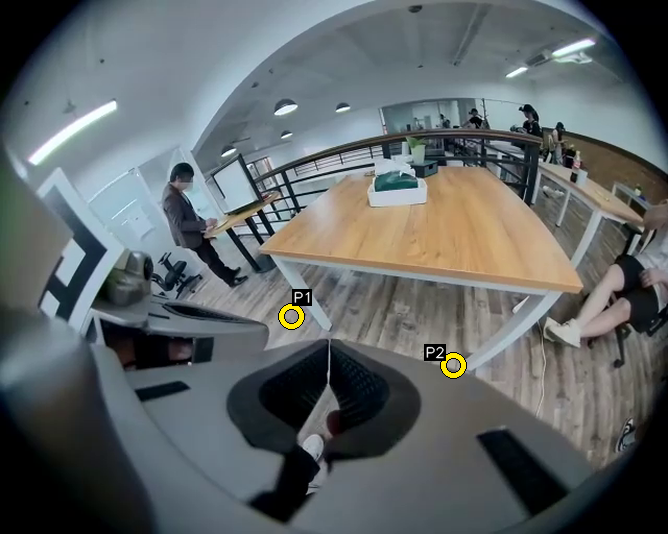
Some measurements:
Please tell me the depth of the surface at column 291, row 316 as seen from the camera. 1.248 meters.
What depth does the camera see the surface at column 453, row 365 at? 0.659 meters.
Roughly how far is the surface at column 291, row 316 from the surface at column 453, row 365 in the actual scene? 1.179 meters.
